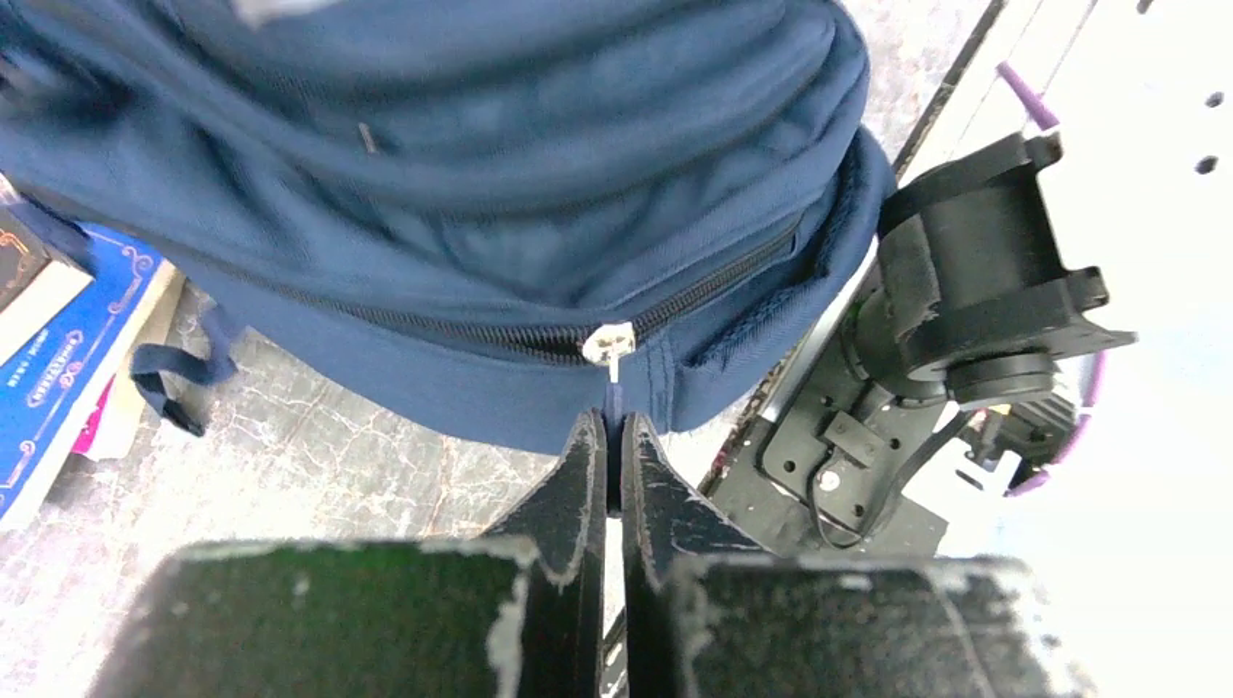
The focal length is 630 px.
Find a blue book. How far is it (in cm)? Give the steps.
Position in the image: (57, 371)
Opposite edges: (16, 353), (97, 400)
Size in the image = √((97 - 16)² + (400 - 353)²) = 94 px
Physical size ≈ 4.3 cm
Distance = focal length · physical size / size in the image = 630 · 4.3 / 94 = 28.8 cm
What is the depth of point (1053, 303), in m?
0.190
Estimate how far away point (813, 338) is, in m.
0.345
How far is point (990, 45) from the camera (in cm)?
40.0
